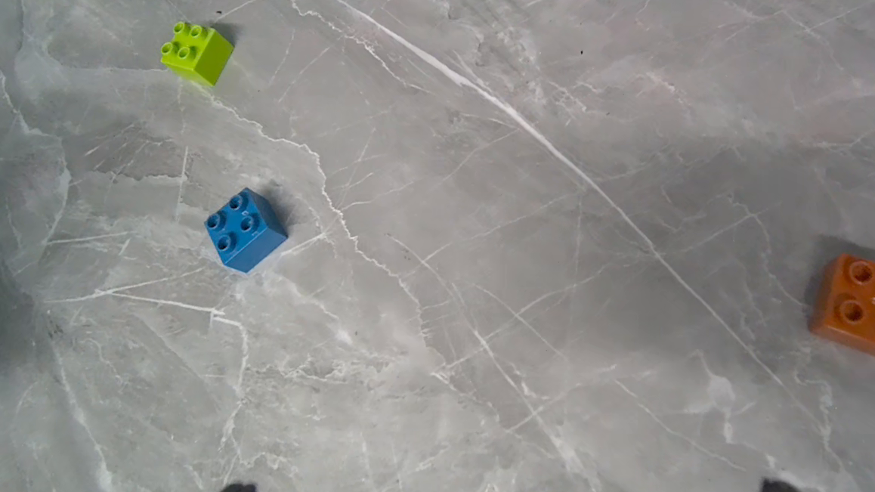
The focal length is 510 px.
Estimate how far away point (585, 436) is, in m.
0.233
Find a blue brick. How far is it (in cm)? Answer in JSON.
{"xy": [244, 226], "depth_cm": 28.8}
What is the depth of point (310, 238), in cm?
30.1
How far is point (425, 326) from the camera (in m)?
0.267
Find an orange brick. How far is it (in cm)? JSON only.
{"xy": [869, 304], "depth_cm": 21.0}
